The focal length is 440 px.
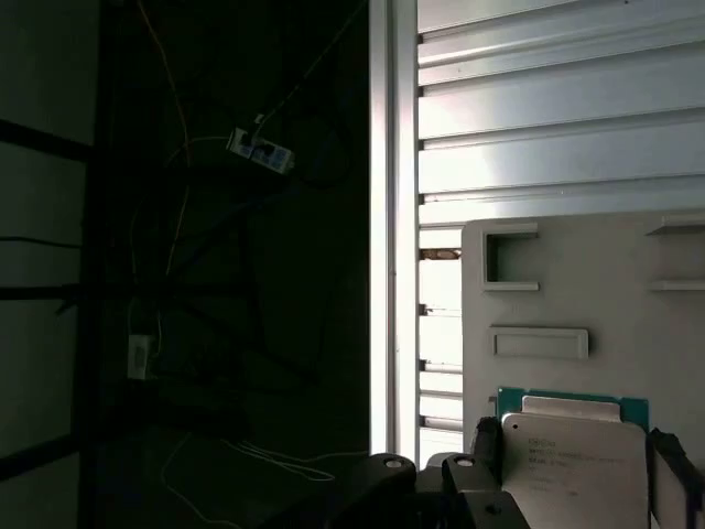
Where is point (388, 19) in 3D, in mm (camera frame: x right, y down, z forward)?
(26, -174, 297)

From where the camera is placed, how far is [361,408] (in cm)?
112.4

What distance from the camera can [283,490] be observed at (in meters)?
1.197

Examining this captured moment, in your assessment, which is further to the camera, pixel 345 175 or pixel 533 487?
pixel 345 175

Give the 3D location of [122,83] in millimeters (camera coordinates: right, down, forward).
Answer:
(-763, -636, 1449)

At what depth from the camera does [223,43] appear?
4.347ft

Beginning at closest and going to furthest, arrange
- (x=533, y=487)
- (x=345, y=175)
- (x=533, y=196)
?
(x=533, y=487), (x=533, y=196), (x=345, y=175)

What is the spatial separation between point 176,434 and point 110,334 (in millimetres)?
396

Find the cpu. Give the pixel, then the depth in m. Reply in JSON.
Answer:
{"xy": [573, 479], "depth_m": 0.133}

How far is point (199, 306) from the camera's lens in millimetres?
1306

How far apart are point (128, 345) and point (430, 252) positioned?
1.359m

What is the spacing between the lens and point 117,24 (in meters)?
1.463

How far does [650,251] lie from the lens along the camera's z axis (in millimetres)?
229

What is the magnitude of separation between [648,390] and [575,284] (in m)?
0.066

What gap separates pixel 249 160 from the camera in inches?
50.05

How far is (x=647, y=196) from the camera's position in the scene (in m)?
0.249

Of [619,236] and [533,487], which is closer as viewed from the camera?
[533,487]

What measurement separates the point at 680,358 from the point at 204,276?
48.84 inches
